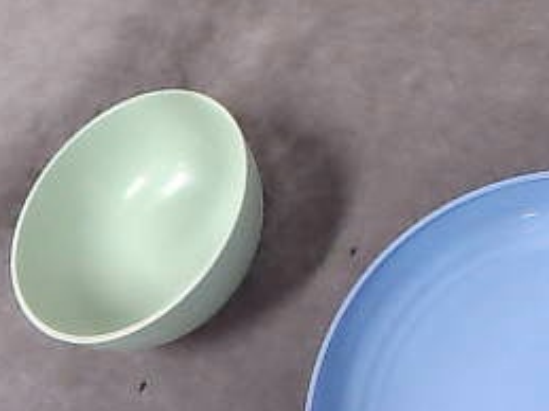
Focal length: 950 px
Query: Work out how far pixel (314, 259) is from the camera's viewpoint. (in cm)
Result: ~45.9 centimetres
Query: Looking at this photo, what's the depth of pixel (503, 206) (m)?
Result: ~0.401 metres
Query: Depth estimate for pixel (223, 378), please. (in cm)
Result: ~45.0 centimetres
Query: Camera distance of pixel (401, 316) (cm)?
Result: ~40.5 centimetres
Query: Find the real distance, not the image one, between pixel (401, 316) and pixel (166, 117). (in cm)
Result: ~17.5 centimetres
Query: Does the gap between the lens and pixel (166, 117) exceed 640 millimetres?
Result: nope
